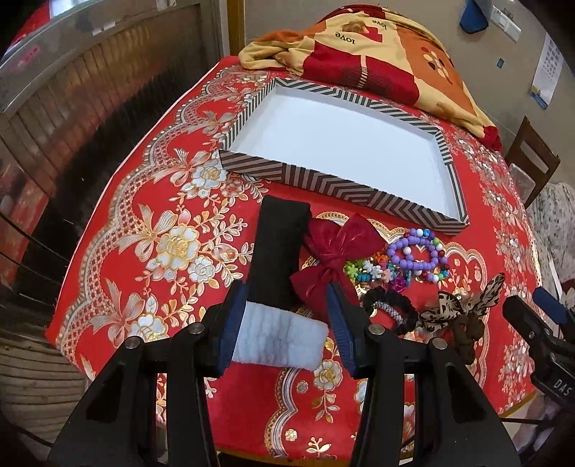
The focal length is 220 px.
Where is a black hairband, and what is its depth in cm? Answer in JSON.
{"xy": [284, 248], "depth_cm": 19.2}
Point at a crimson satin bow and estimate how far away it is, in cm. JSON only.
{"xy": [334, 252], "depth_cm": 20.0}
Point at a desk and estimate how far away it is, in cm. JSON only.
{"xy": [119, 252], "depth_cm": 21.0}
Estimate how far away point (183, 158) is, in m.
0.275
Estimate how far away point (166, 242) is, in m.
0.219
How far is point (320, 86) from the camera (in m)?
0.329
